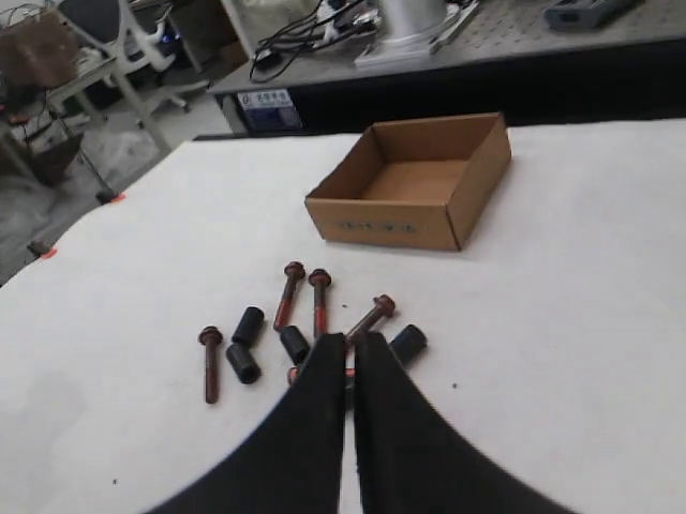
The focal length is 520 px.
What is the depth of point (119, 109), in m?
3.375
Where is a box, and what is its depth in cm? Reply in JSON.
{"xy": [386, 227], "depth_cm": 45.6}
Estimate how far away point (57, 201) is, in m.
2.297
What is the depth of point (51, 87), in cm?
211.9
